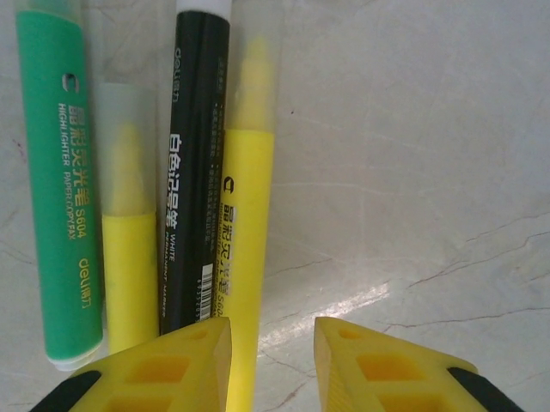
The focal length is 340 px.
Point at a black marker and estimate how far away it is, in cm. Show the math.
Location: (193, 163)
Opposite edges: (168, 165), (221, 168)
Apparent span = √((221 - 168)² + (168 - 165)²) = 53 px
Actual span ≈ 1.5 cm
Depth = focal length · actual span / apparent span = 340 · 1.5 / 53 = 9.6 cm
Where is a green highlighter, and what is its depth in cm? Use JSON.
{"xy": [60, 180], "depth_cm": 8.9}
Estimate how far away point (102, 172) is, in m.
0.096
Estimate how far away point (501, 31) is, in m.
0.113
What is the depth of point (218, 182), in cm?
9.7
